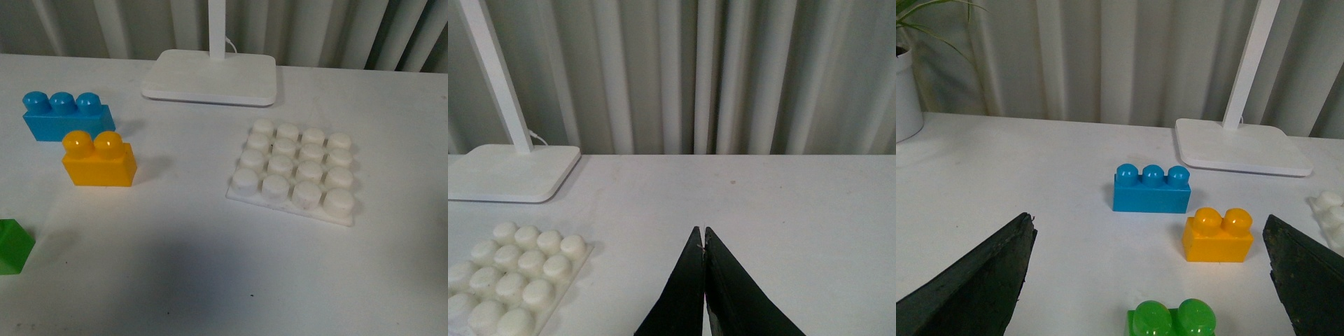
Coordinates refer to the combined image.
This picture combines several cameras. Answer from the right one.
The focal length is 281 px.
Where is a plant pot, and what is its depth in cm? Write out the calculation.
Location: (907, 91)
Endpoints: (910, 48), (910, 137)
Size in pixels = 137 - 48 = 89 px
Actual size ~ 14.9 cm
Depth = focal length * actual size / size in pixels = 281 * 14.9 / 89 = 47.0 cm
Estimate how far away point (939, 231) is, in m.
0.32
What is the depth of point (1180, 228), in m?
0.34
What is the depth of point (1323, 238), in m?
0.34
